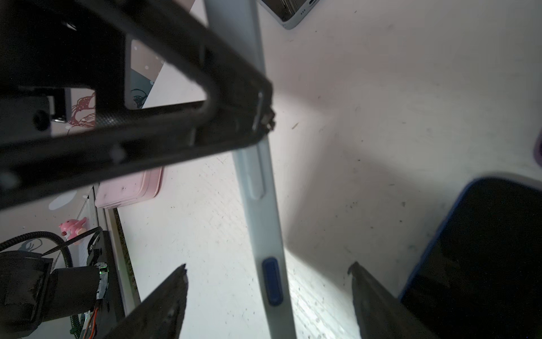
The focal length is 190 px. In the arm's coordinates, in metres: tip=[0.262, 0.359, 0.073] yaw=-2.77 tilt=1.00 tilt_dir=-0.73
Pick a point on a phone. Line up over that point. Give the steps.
Phone: pixel (288, 12)
Going straight down, the gripper lands at: (317, 267)
Offset right in the image ≈ -0.005 m
Offset up in the image ≈ 0.249 m
Image right, in the arm's axes = (cos(yaw), sin(yaw)) = (cos(-2.77), sin(-2.77)) = (-0.932, -0.363)
Image up, in the arm's axes = (-sin(yaw), cos(yaw)) = (0.363, -0.932)
Move = offset right × image right + offset up × image up = -0.005 × (-0.932, -0.363) + 0.249 × (0.363, -0.932) = (0.095, -0.230) m
Goal = tip + move = (0.262, 0.359) + (0.095, -0.230) = (0.357, 0.129) m
Length of the move = √(0.095² + (-0.230)²) = 0.249 m
Lined up before moving (within 0.02 m)? 0.249 ≥ 0.02, so no
